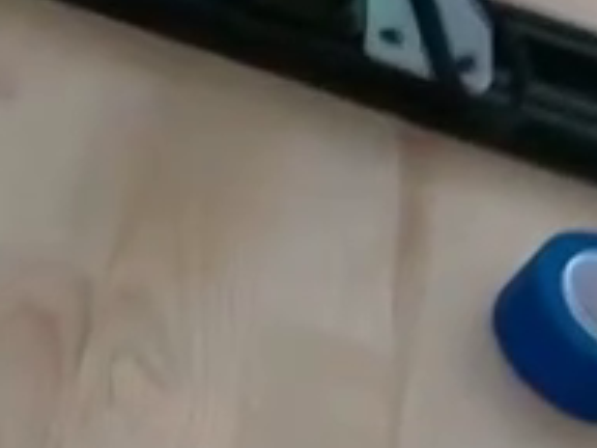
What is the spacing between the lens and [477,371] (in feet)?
1.120

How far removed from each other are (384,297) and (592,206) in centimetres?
11.5

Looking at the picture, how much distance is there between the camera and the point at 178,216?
1.099ft

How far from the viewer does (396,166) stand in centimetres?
39.6

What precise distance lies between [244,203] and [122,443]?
0.110 metres

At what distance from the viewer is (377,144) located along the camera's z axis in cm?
40.2

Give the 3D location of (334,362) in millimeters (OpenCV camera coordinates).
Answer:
(10, 43, 319)

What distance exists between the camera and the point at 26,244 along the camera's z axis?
0.987 feet

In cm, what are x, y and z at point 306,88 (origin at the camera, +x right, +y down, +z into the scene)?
(0.0, -5.1, 40.8)

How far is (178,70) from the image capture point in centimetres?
38.6

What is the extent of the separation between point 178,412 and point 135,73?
14.7 centimetres

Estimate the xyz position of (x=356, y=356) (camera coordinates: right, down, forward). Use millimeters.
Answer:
(17, 41, 325)

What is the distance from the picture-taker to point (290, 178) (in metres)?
0.369

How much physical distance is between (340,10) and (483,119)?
68 millimetres

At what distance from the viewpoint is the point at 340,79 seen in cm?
40.8

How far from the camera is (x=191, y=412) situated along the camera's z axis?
28.4 cm

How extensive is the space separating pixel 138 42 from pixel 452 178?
0.128m
